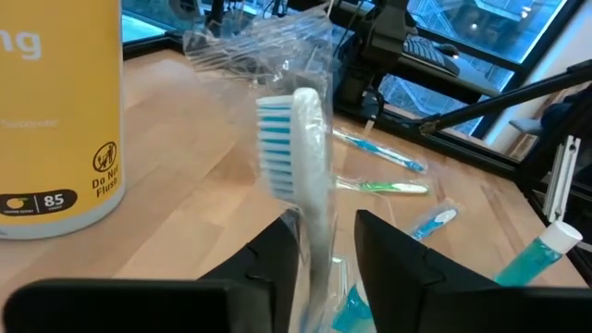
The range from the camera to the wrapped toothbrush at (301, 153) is 0.095 m.
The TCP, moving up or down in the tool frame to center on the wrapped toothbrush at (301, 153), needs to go 0.028 m up.
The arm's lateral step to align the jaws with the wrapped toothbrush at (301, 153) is 0.009 m left.
